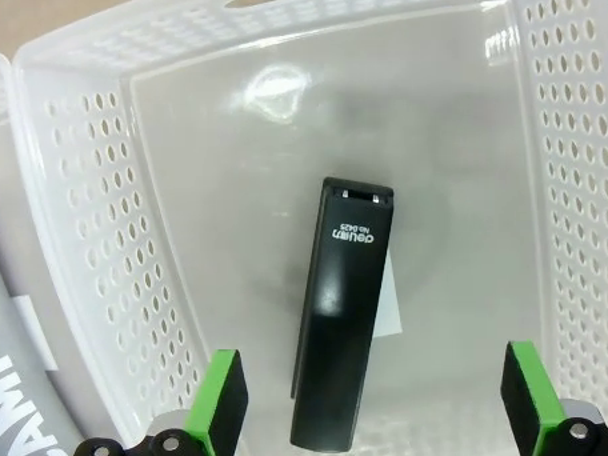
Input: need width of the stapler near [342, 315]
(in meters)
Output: roughly 0.029 meters
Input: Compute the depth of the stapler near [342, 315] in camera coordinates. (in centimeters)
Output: roughly 19.6 centimeters
